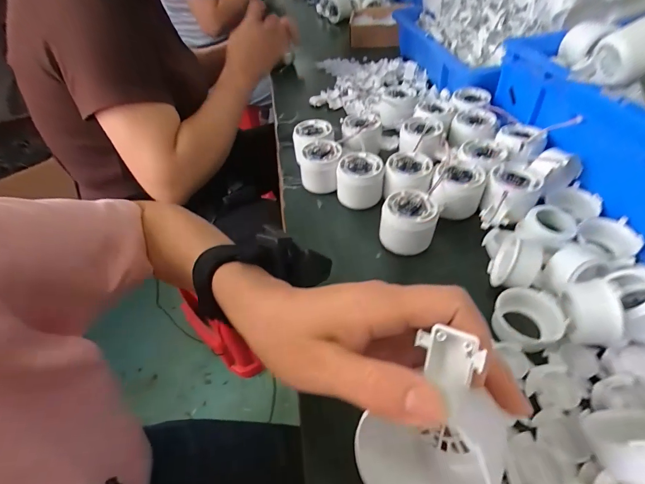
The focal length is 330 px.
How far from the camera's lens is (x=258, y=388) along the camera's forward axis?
1019 millimetres

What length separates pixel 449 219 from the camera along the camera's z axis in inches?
15.93

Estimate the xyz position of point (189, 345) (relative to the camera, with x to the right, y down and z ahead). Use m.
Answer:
(-0.407, 0.318, 1.028)

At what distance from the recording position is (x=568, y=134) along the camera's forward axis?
0.388m

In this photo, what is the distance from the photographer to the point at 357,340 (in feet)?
0.511

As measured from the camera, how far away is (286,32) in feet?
2.120

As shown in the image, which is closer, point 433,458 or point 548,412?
point 433,458

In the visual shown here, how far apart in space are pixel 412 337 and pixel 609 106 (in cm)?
35.5

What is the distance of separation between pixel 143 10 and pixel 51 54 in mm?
166

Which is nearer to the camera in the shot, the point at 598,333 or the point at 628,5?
the point at 598,333

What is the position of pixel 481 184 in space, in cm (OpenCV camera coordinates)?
(17.8, -6.5, 37.4)

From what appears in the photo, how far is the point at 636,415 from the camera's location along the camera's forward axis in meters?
0.232

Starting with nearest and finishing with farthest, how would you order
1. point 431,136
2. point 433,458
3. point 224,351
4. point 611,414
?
point 433,458 → point 611,414 → point 431,136 → point 224,351

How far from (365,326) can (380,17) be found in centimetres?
100.3

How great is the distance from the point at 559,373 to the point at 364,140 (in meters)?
0.340

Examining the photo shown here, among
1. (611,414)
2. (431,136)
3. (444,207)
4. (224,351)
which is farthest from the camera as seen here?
(224,351)

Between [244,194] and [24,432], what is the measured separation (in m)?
0.516

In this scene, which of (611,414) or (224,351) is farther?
(224,351)

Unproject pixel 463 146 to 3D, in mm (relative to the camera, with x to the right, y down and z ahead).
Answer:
(179, -121, 424)

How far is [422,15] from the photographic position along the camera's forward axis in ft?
2.365

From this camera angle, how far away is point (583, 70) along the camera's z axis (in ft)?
1.416

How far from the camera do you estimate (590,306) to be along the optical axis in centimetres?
26.4

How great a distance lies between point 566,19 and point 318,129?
0.372 meters
